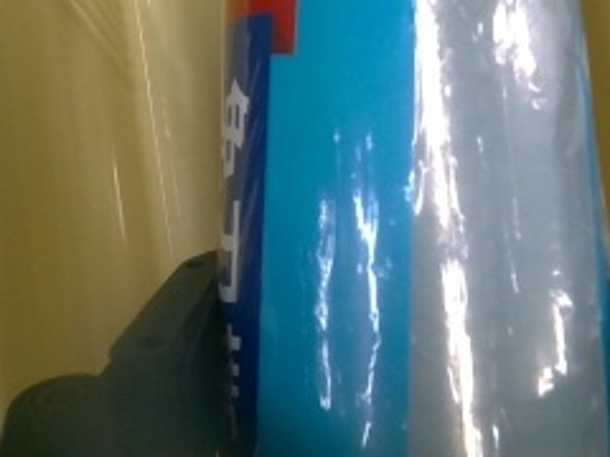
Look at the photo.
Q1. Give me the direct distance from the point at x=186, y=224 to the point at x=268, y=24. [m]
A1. It comes to 0.198 m.

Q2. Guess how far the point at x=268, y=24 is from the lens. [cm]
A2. I'd estimate 7.3 cm.

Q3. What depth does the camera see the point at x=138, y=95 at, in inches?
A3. That's 10.4 in.

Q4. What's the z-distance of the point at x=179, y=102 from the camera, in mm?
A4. Somewhere near 267 mm.

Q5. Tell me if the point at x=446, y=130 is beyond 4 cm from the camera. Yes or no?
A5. yes

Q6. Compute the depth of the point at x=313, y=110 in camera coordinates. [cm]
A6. Roughly 7.0 cm from the viewpoint.

